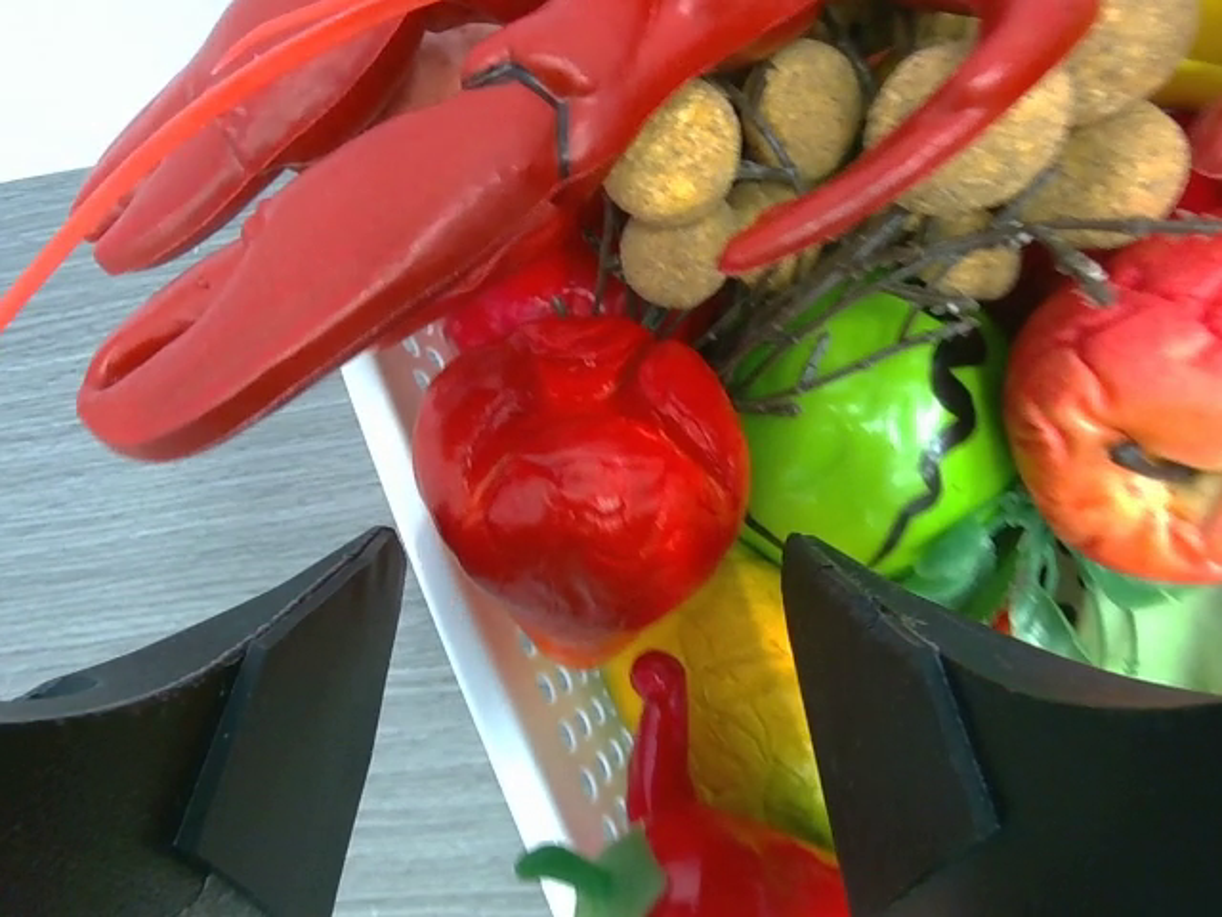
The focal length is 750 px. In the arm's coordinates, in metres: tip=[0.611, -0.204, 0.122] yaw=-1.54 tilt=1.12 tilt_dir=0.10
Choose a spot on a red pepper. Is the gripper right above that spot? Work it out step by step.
Red pepper: at (745, 881)
Going straight down, the gripper lands at: (595, 554)
Gap right in the image ≈ 0.027 m
Gap up in the image ≈ -0.058 m
Image right, in the arm's axes = (cos(yaw), sin(yaw)) = (cos(-1.54), sin(-1.54)) = (0.031, -1.000)
Image up, in the arm's axes = (-sin(yaw), cos(yaw)) = (1.000, 0.031)
Move = gap right × image right + gap up × image up = 0.027 × (0.031, -1.000) + (-0.058) × (1.000, 0.031) = (-0.057, -0.029) m
Target = tip + move = (0.611, -0.204) + (-0.057, -0.029) = (0.554, -0.233) m
Distance to move = √((-0.057)² + (-0.029)²) = 0.064 m
Lined up (within 0.02 m)? 0.064 ≥ 0.02, so no
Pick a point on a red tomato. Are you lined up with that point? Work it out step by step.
Red tomato: at (575, 480)
Going straight down, the gripper lands at: (595, 554)
Gap right in the image ≈ 0.002 m
Gap up in the image ≈ 0.007 m
Image right, in the arm's axes = (cos(yaw), sin(yaw)) = (cos(-1.54), sin(-1.54)) = (0.031, -1.000)
Image up, in the arm's axes = (-sin(yaw), cos(yaw)) = (1.000, 0.031)
Move = gap right × image right + gap up × image up = 0.002 × (0.031, -1.000) + 0.007 × (1.000, 0.031) = (0.007, -0.002) m
Target = tip + move = (0.611, -0.204) + (0.007, -0.002) = (0.618, -0.206) m
Distance to move = √(0.007² + (-0.002)²) = 0.007 m
Lined up (within 0.02 m)? 0.007 < 0.02, so yes
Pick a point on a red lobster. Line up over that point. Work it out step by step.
Red lobster: at (384, 191)
Going straight down, the gripper lands at: (595, 554)
Gap right in the image ≈ -0.020 m
Gap up in the image ≈ 0.040 m
Image right, in the arm's axes = (cos(yaw), sin(yaw)) = (cos(-1.54), sin(-1.54)) = (0.031, -1.000)
Image up, in the arm's axes = (-sin(yaw), cos(yaw)) = (1.000, 0.031)
Move = gap right × image right + gap up × image up = -0.020 × (0.031, -1.000) + 0.040 × (1.000, 0.031) = (0.039, 0.021) m
Target = tip + move = (0.611, -0.204) + (0.039, 0.021) = (0.650, -0.183) m
Distance to move = √(0.039² + 0.021²) = 0.044 m
Lined up before moving (within 0.02 m)? 0.044 ≥ 0.02, so no
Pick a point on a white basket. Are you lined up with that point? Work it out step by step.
White basket: at (480, 652)
Going straight down, the gripper lands at: (595, 554)
Gap right in the image ≈ -0.025 m
Gap up in the image ≈ -0.019 m
Image right, in the arm's axes = (cos(yaw), sin(yaw)) = (cos(-1.54), sin(-1.54)) = (0.031, -1.000)
Image up, in the arm's axes = (-sin(yaw), cos(yaw)) = (1.000, 0.031)
Move = gap right × image right + gap up × image up = -0.025 × (0.031, -1.000) + (-0.019) × (1.000, 0.031) = (-0.020, 0.024) m
Target = tip + move = (0.611, -0.204) + (-0.020, 0.024) = (0.591, -0.180) m
Distance to move = √((-0.020)² + 0.024²) = 0.031 m
Lined up (within 0.02 m)? 0.031 ≥ 0.02, so no
